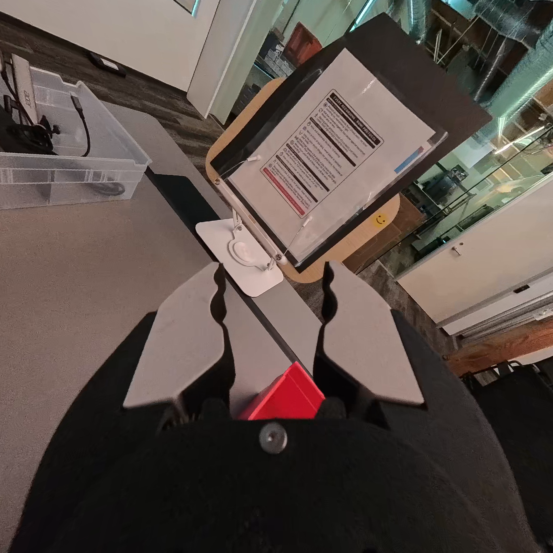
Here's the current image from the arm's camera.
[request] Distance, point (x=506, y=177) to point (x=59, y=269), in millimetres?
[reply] 5663mm
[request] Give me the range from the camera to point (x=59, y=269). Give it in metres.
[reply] 0.326m
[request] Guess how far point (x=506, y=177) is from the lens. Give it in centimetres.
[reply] 384.9cm
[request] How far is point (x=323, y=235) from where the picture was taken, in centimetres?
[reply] 41.5cm
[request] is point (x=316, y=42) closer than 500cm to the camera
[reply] yes
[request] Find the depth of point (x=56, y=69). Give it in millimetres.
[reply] 1768mm
